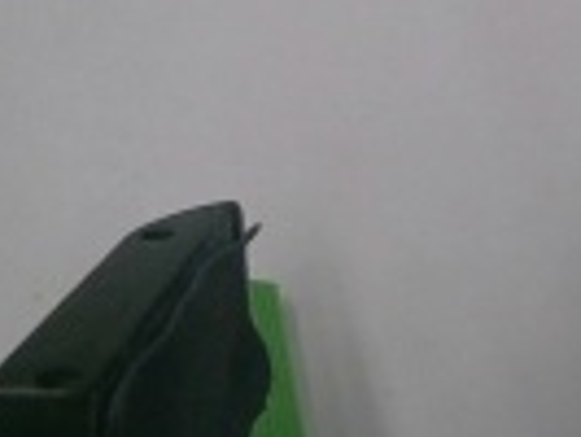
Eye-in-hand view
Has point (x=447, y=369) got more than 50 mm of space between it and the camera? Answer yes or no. Yes
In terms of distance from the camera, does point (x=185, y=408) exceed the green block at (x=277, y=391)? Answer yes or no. No
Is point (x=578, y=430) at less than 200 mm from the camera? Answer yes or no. Yes
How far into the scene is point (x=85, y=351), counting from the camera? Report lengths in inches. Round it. Around 3 in
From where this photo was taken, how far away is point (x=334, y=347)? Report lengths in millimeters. Around 122 mm
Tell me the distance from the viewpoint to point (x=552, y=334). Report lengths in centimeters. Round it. Around 12 cm
